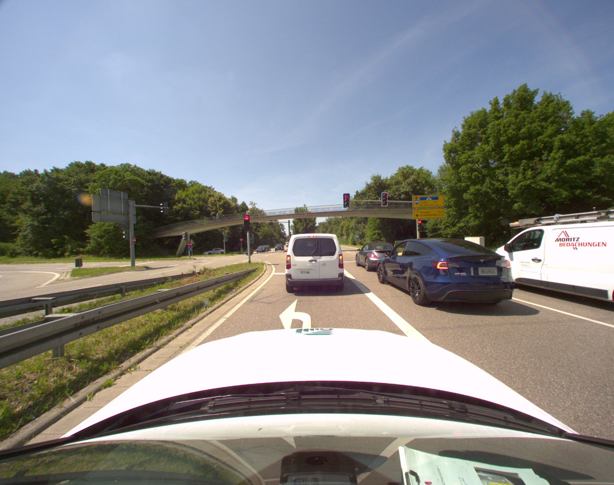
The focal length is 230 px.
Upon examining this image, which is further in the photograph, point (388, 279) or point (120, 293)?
point (388, 279)

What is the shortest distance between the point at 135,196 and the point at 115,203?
3563 cm

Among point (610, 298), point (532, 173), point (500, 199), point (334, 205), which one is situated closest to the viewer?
point (610, 298)

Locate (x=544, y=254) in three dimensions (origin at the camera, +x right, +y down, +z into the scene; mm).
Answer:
(6129, 350, 6045)

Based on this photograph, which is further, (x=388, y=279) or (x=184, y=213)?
(x=184, y=213)

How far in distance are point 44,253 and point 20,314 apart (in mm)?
61597

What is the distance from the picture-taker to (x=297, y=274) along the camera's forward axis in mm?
6804

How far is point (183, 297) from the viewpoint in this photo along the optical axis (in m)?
4.89

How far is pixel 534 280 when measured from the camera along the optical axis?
630 cm

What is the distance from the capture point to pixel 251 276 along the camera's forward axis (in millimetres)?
9879

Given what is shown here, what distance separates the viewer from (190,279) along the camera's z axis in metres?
9.16

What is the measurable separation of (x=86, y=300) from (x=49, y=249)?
193 feet

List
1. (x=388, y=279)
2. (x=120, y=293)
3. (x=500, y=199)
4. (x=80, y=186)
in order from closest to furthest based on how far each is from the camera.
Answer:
(x=120, y=293), (x=388, y=279), (x=500, y=199), (x=80, y=186)

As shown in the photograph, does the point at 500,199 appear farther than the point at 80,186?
No

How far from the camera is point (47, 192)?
44827 millimetres

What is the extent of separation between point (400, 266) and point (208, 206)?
60.2 m

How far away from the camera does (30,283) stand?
46.3 ft

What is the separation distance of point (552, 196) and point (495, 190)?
12.2ft

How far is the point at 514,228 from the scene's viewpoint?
757cm

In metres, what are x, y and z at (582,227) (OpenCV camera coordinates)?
(6.20, -0.32, 5.25)

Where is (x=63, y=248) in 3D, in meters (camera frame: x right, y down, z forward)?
(-47.79, 1.44, 44.22)

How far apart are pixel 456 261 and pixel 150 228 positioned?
5396cm

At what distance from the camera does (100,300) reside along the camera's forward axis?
5901mm
